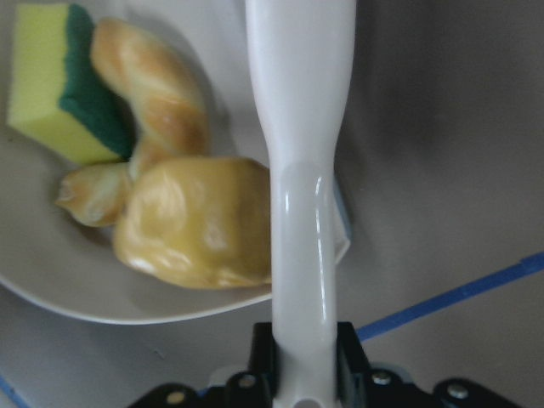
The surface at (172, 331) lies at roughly 27.5 centimetres from the camera.
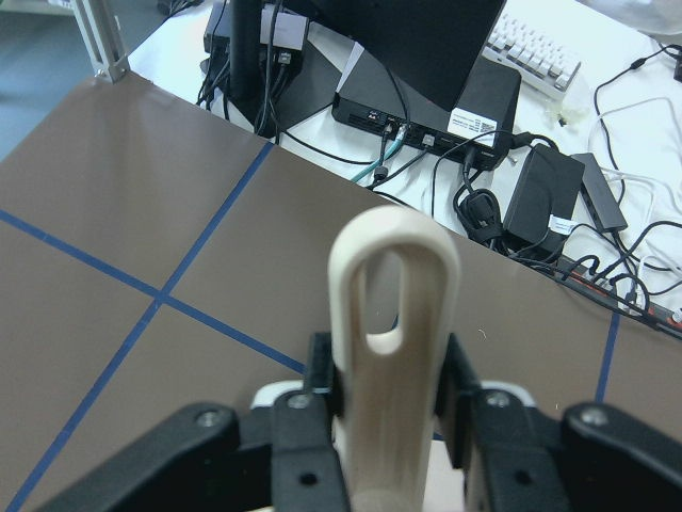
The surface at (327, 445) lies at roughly 9.3 centimetres from the camera.
